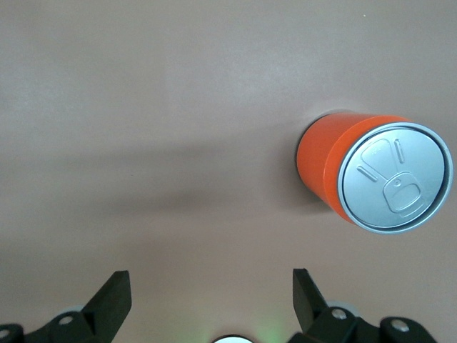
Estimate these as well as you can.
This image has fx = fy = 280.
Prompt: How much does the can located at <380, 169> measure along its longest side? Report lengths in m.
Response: That's around 0.254 meters.

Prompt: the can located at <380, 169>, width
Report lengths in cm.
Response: That'd be about 16.5 centimeters.

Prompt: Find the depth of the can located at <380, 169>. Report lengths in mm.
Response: Roughly 384 millimeters.

